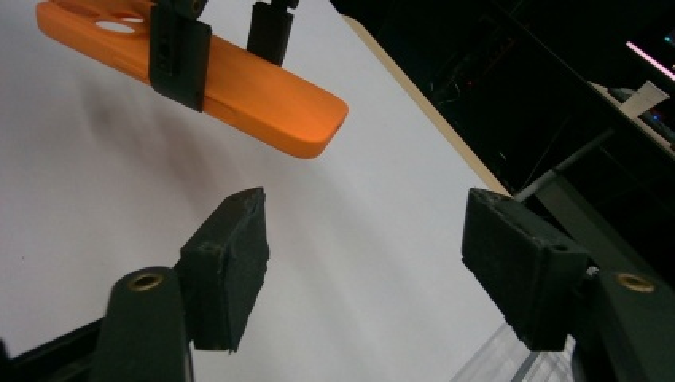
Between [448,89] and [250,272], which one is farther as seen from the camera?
[448,89]

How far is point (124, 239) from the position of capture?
0.603ft

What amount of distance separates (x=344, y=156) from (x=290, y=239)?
4.78 inches

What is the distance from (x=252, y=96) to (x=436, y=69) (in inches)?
63.60

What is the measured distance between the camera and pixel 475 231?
3.76 inches

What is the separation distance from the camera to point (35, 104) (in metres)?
0.208

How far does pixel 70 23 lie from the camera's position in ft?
0.512

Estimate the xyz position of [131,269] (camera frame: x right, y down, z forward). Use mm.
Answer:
(-105, 41, 176)

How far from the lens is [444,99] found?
2.011m

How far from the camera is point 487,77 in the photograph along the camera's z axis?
190.5cm

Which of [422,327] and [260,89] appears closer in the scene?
[260,89]

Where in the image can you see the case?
(239,78)

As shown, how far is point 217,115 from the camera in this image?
0.516 ft

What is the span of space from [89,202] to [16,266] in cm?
4.4

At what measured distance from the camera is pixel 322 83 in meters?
0.404

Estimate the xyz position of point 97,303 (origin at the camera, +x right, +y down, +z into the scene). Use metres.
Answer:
(-0.111, 0.053, 0.160)

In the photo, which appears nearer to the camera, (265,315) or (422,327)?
(265,315)

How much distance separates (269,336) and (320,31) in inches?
17.42
